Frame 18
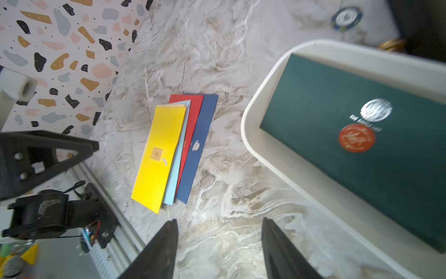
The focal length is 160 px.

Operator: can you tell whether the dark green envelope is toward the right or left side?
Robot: Right
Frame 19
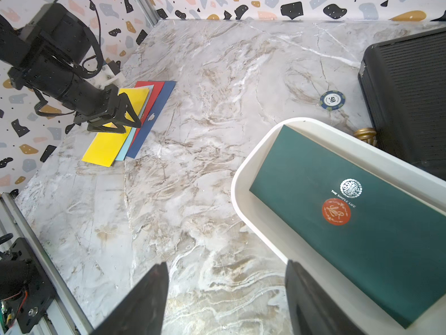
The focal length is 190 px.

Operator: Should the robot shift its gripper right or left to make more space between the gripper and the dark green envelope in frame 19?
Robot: Left
